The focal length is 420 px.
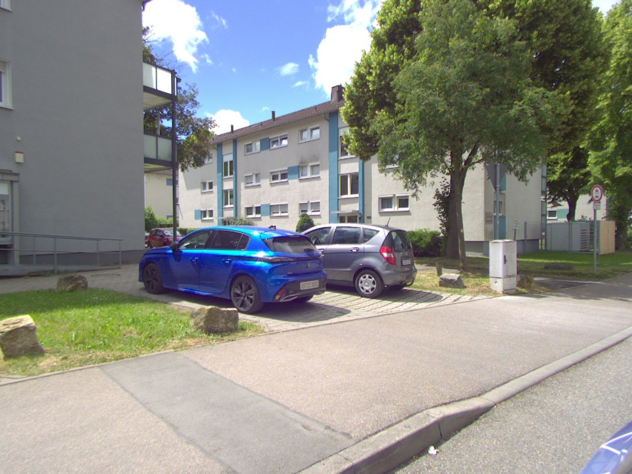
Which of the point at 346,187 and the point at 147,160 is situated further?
the point at 346,187

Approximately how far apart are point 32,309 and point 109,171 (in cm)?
895

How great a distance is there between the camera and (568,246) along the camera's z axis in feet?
88.1

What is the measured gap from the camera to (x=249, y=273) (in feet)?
23.1

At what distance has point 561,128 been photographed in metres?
14.9

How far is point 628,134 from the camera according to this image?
94.8 feet

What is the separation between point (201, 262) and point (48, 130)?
8.73 meters

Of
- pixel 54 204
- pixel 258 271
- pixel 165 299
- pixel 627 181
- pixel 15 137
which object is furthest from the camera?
pixel 627 181

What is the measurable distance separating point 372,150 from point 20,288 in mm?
15627

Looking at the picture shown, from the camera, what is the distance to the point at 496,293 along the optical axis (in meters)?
10.2

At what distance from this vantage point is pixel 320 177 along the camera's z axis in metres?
30.3

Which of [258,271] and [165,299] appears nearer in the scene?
[258,271]

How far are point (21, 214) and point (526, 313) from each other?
13.3 meters

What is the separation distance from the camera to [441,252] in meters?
21.6

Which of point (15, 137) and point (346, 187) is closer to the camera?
point (15, 137)

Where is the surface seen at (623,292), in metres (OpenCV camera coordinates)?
(7.69, 1.34, 11.36)

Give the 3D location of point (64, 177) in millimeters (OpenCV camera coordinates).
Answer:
(-8098, -1845, 12880)

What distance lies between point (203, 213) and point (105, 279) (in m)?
31.9

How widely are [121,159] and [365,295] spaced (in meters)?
10.4

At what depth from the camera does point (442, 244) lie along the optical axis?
20.0 meters

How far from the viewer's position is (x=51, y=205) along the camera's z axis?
41.1 ft

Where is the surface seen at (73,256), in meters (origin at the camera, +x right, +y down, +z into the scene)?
(-7.97, 0.62, 13.16)

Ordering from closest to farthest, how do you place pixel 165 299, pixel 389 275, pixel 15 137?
pixel 165 299
pixel 389 275
pixel 15 137
